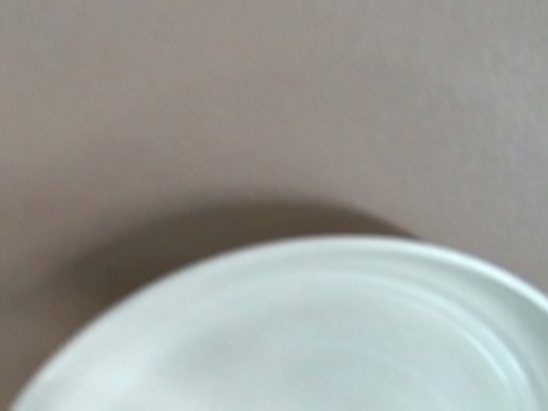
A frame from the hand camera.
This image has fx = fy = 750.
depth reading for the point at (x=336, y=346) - 8.6 inches
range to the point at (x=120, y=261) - 8.0 inches
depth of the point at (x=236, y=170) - 8.1 inches
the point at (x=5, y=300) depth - 7.8 inches
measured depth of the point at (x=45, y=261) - 7.8 inches
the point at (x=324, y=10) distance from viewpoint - 7.9 inches
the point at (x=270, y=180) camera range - 8.2 inches
